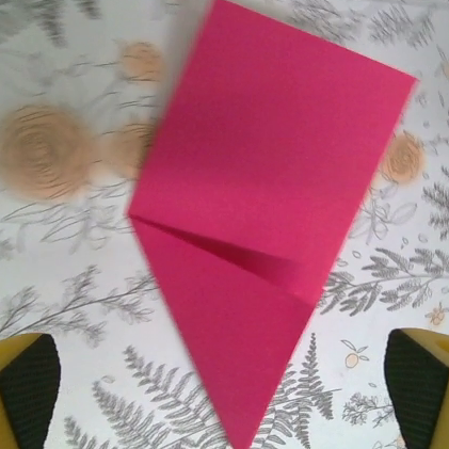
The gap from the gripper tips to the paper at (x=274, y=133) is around 0.11 metres.
